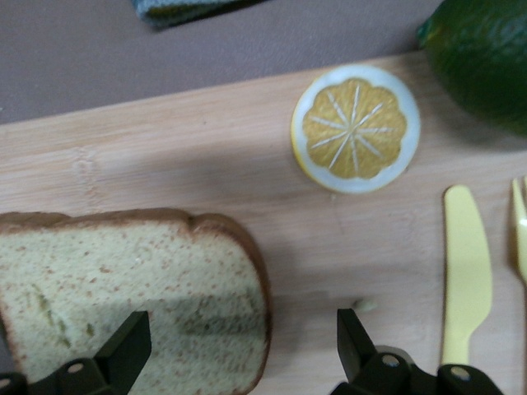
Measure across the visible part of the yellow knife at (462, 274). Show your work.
Real size ≈ 2.2 cm
Opposite edges: (446, 274), (491, 275)
Size in the image = √((491 - 446)² + (275 - 274)²) = 45 px
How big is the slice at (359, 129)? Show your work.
Real size ≈ 5.8 cm
Opposite edges: (291, 129), (419, 129)
Size in the image = 419 - 291 = 128 px
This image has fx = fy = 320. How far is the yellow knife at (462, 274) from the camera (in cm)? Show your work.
Distance from the camera = focal length × real size / size in the image = 320 × 2.2 / 45 = 15.6 cm
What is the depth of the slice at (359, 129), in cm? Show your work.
Distance from the camera = focal length × real size / size in the image = 320 × 5.8 / 128 = 14.5 cm
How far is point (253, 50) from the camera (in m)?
0.154
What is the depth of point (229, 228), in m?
0.152
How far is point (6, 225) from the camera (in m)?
0.156
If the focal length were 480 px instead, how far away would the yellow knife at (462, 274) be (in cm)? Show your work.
Distance from the camera = focal length × real size / size in the image = 480 × 2.2 / 45 = 23.5 cm
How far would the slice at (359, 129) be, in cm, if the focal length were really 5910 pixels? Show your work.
Distance from the camera = focal length × real size / size in the image = 5910 × 5.8 / 128 = 267.8 cm
